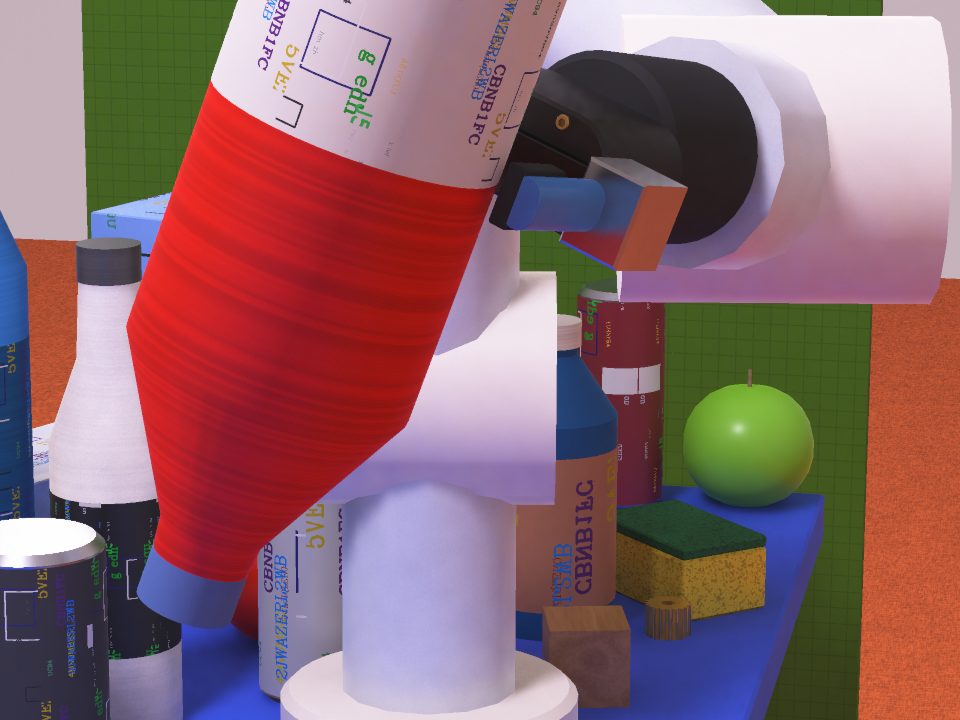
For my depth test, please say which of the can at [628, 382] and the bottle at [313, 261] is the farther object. can
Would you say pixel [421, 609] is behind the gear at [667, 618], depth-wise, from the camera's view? No.
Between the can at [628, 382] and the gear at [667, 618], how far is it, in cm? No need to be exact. 25
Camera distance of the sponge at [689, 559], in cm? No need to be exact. 154
